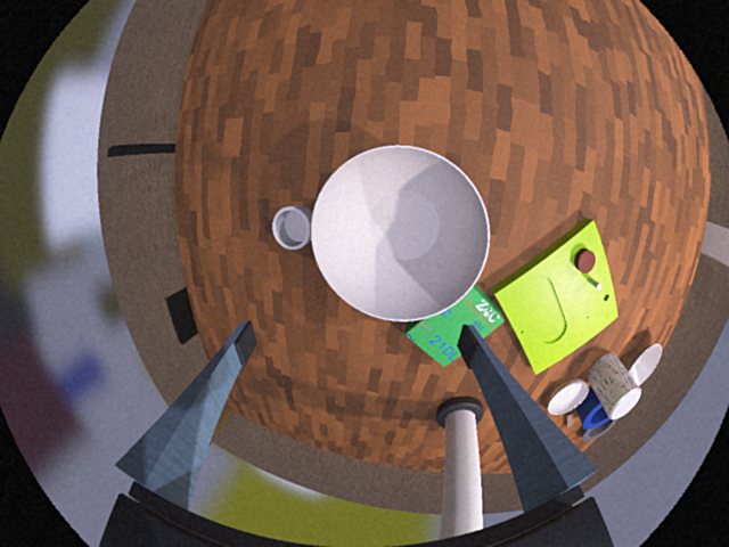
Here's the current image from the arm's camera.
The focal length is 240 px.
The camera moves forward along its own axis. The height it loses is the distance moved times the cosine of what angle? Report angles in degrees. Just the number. 25
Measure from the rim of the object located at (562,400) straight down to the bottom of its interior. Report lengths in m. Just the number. 0.018
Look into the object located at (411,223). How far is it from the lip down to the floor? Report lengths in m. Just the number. 0.079
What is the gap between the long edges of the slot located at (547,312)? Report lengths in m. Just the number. 0.046
